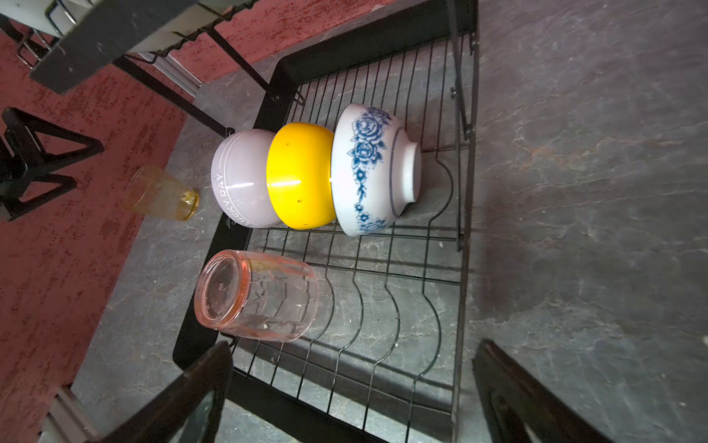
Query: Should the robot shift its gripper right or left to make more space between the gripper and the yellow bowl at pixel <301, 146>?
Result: right
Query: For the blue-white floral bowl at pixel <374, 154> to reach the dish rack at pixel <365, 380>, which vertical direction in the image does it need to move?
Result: down
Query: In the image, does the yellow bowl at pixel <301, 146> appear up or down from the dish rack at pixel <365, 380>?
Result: up
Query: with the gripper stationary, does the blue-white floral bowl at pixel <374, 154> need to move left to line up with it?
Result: Yes
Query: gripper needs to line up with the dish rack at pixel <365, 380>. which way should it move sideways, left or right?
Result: right
